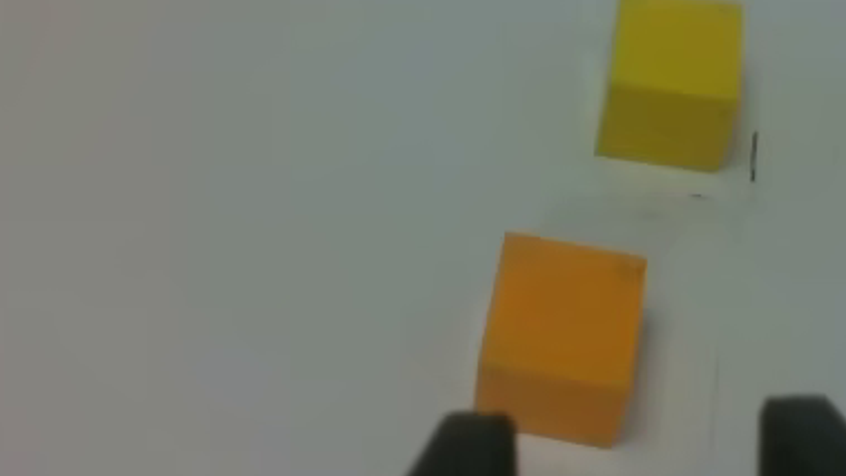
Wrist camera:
> Tell me: right or left, which way does the orange cube @ (565, 338) have to move to be centred across the width of the photo?
(A) left
(B) right
(A)
> With fingers that open to 7 cm, is the orange cube @ (565, 338) narrow enough for the gripper to close around it?
(A) Yes
(B) No
(A)
> In which horizontal direction must the yellow cube @ (670, 72) be translated to be centred in the frame?
(A) right
(B) left
(B)
> Image-space vertical direction of the orange cube @ (565, 338) relative to the yellow cube @ (670, 72): up or down?
(A) up
(B) down
(B)
